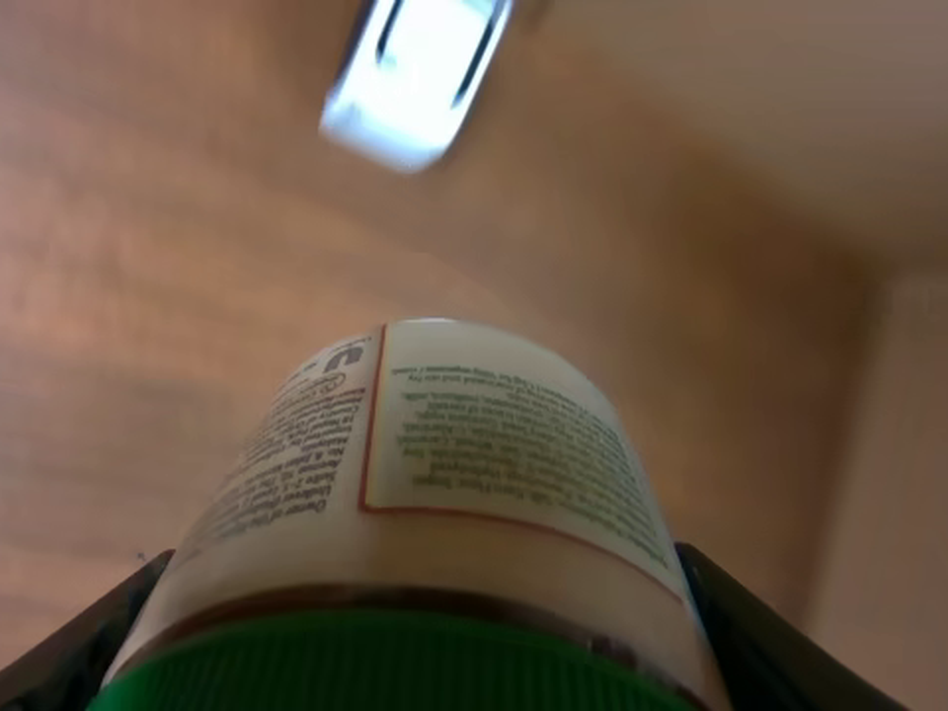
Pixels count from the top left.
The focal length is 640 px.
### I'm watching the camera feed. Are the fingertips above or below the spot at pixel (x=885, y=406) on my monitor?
In the picture, the fingertips are below the spot at pixel (x=885, y=406).

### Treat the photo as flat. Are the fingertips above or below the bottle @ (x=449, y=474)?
In the photo, the fingertips are below the bottle @ (x=449, y=474).

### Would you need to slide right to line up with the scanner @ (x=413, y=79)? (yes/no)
no

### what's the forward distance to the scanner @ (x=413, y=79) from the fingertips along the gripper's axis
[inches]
Something like 15.9 inches.

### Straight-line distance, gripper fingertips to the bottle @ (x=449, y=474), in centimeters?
Roughly 3.2 centimeters.

